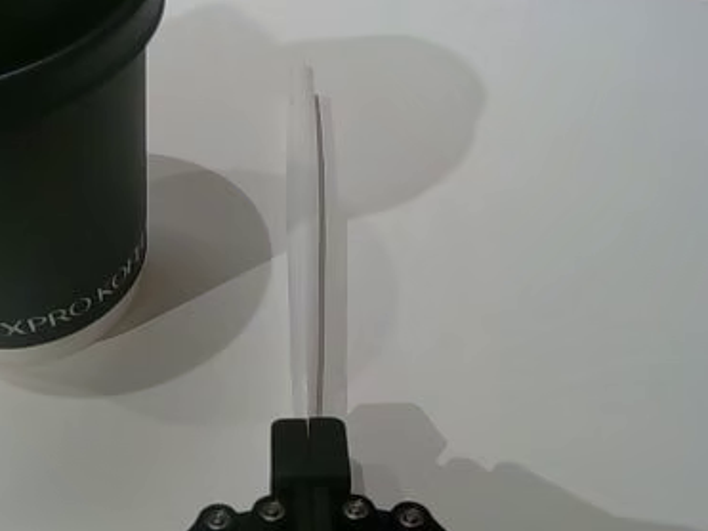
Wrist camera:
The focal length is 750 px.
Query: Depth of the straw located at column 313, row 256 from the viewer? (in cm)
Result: Somewhere near 23.0 cm.
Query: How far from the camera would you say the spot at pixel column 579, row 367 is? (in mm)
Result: Its depth is about 213 mm.
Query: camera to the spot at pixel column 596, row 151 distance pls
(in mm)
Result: Around 274 mm.
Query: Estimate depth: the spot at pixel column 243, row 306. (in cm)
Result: The spot at pixel column 243, row 306 sits about 21.5 cm away.
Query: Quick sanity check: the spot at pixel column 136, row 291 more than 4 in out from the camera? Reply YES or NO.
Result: YES.
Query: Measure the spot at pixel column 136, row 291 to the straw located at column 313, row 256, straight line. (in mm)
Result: Approximately 54 mm.
